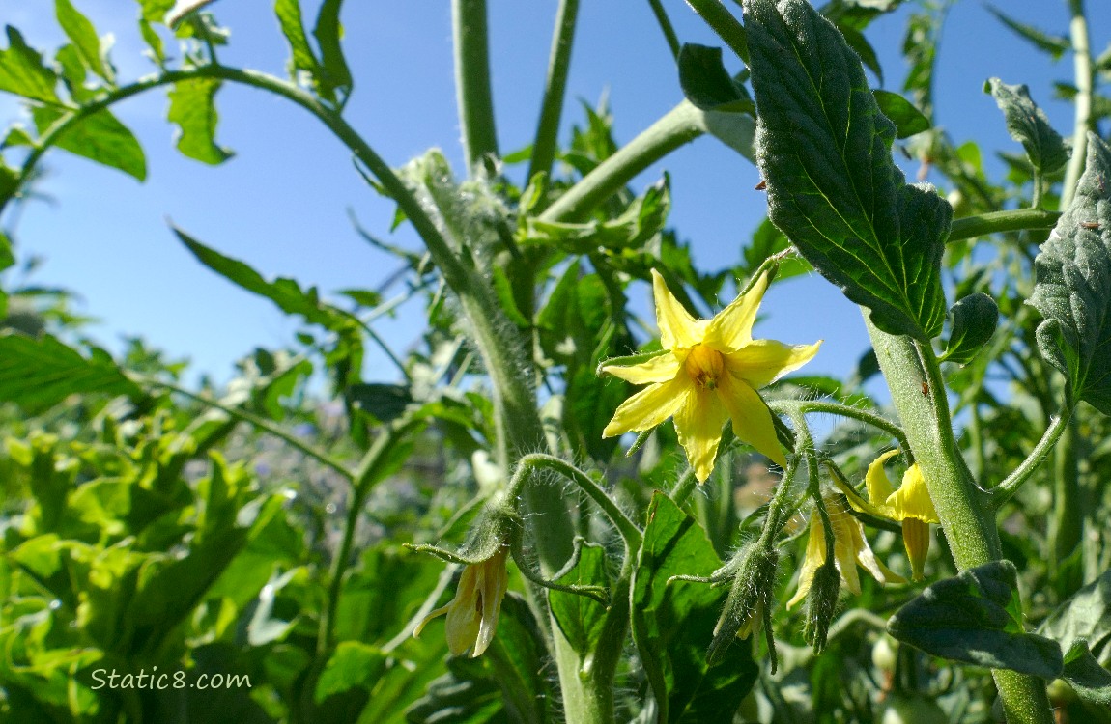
**Report the depth value at the yellow petal at (768,361). Tell me briefly.**
13.5 cm or so.

**Depth estimate for the small green bud at (747,598), please. Tell me briefly.**
Around 13.1 cm.

**For this image, determine the depth of the point at (907,396). Tell me briefly.**
Approximately 13.6 cm.

**distance camera the point at (787,99)
Tell me briefly.**
Close to 12.3 cm.

**The yellow petal at (768,361) to the small green bud at (747,598), how far? Tell me briefly.**
Roughly 2.7 cm.

